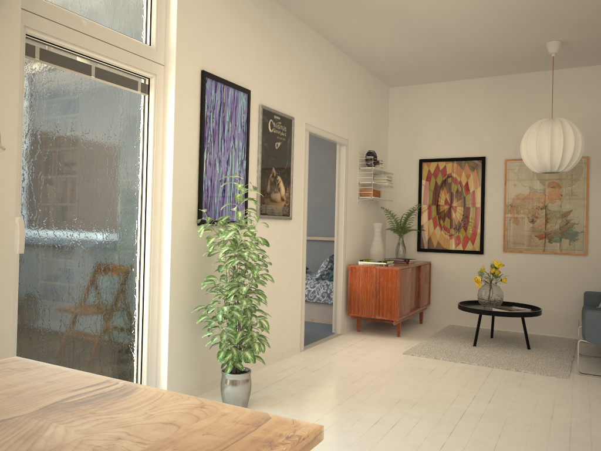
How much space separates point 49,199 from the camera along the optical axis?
254cm

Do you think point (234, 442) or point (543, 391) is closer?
point (234, 442)

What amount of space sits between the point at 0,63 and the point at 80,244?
94cm

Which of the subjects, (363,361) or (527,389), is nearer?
(527,389)

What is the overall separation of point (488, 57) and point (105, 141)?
13.5 ft

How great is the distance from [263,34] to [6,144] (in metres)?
2.30

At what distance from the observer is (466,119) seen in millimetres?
6151

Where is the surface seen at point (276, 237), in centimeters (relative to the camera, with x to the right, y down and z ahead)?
(-19, 13, 422)

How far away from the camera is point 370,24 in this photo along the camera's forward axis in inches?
180

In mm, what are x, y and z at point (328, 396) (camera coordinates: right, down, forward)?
(183, 1150, 3422)

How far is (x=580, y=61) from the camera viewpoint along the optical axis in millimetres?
5411

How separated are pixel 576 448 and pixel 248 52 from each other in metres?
3.22

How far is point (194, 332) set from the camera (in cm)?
334

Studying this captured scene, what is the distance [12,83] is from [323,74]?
10.4 ft

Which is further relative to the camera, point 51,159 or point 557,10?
point 557,10

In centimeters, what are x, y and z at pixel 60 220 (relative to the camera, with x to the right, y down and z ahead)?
(-120, -1, 260)

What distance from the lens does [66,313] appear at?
8.66 ft

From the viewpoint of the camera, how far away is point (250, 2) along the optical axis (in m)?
3.84

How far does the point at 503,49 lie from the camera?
5.10m

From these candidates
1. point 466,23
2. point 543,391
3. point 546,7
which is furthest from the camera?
point 466,23

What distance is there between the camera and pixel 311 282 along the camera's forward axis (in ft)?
20.1

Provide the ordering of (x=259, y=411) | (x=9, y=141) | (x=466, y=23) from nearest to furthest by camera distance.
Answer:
(x=259, y=411) < (x=9, y=141) < (x=466, y=23)

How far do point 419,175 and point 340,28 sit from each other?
2348 millimetres
